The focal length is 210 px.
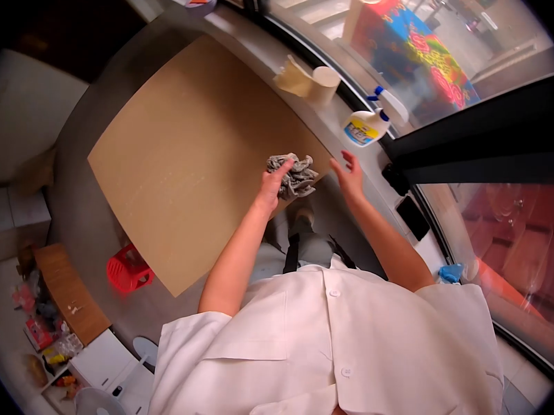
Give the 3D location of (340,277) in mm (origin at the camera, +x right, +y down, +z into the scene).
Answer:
(85, 93, 264)

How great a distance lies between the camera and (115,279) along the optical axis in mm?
1066

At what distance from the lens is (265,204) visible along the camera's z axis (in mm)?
434

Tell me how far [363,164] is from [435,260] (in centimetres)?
45.1

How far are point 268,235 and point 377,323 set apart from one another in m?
1.11

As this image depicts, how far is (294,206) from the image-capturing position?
4.464 feet

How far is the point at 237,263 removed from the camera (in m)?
0.36

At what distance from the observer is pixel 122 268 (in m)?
1.04

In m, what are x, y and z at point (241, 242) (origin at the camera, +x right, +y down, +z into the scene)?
(-0.065, 0.063, 0.378)

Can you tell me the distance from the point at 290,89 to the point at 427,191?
0.55 meters

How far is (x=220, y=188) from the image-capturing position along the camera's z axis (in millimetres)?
788

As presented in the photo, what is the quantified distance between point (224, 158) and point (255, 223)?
0.44 meters

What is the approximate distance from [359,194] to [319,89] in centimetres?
31.2

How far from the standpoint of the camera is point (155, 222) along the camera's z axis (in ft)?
2.65

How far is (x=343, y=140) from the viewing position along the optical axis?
0.61m

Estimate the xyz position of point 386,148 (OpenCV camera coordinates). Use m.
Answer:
(0.347, -0.189, 0.592)

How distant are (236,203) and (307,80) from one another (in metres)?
0.50

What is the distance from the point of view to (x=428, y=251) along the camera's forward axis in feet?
1.98
